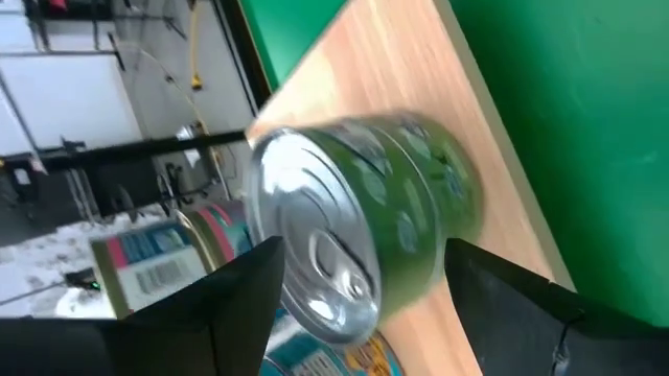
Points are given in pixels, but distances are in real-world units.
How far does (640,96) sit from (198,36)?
2.749 m

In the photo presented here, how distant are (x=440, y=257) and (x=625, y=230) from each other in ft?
0.277

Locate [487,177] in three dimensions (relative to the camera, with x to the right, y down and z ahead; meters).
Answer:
(0.058, -0.005, 0.130)

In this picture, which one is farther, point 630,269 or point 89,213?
point 89,213

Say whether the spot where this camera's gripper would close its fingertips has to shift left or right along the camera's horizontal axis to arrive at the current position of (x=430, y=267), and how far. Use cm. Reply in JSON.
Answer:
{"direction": "right", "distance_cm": 2.1}

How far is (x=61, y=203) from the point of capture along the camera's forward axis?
233.9 cm

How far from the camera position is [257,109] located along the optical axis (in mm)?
319

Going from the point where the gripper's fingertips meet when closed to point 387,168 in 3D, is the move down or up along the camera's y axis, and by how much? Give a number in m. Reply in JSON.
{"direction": "up", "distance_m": 0.026}

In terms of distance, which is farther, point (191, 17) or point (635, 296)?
point (191, 17)

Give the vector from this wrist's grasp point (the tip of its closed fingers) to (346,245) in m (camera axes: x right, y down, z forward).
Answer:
(-0.007, -0.002, -0.002)

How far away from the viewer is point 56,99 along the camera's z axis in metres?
3.311

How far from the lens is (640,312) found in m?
0.141

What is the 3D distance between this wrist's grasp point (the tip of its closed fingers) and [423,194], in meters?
0.026

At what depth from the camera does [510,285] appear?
7.3 cm

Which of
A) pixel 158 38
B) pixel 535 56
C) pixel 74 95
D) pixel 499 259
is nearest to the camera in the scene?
pixel 499 259

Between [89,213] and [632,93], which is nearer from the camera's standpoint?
[632,93]

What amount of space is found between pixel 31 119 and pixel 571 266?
170.24 inches

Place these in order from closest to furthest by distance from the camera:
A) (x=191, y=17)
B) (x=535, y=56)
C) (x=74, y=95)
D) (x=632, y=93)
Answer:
(x=632, y=93) → (x=535, y=56) → (x=191, y=17) → (x=74, y=95)

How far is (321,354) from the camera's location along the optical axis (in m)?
0.195

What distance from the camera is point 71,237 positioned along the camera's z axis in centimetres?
343.2

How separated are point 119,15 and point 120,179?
1.869 metres

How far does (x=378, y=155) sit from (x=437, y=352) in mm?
120

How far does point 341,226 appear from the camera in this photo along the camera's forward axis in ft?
0.351

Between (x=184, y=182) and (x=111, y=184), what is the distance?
2.390ft

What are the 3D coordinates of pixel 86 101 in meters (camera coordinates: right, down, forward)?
(-2.589, -0.922, 3.453)

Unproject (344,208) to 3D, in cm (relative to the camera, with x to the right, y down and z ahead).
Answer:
(0.2, 0.5, 10.4)

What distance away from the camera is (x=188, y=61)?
8.776ft
